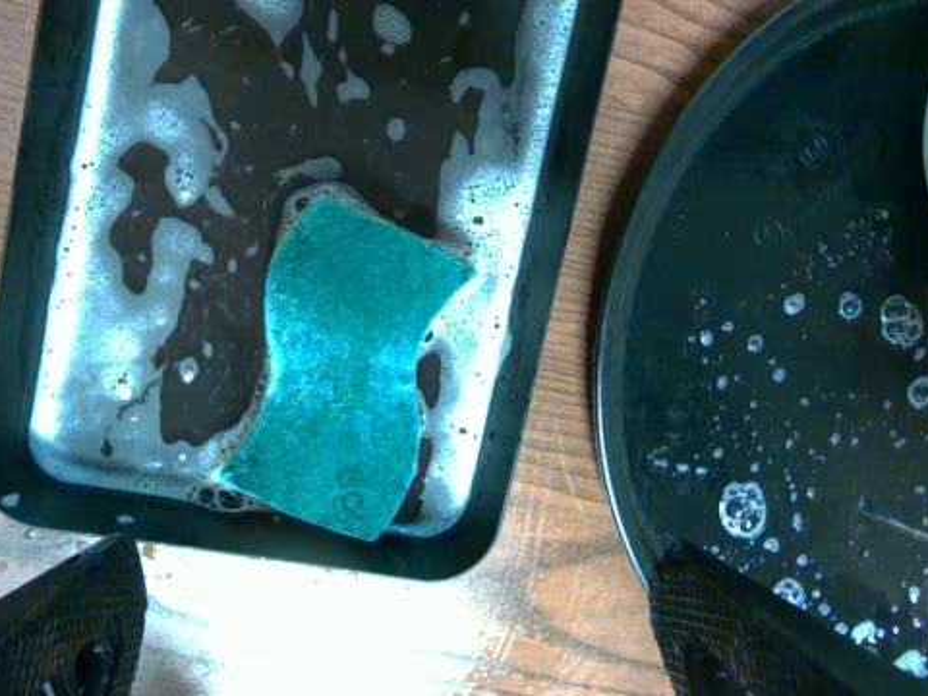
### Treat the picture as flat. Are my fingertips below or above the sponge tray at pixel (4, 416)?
Below

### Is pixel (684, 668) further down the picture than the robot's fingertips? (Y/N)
Y

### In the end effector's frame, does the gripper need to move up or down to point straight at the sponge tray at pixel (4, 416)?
Down

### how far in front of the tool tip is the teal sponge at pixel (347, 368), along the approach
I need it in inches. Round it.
Around 5in

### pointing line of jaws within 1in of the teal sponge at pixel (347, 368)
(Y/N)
N

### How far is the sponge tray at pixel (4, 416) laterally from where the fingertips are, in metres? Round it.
0.14m left

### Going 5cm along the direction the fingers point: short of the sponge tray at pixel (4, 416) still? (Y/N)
Y

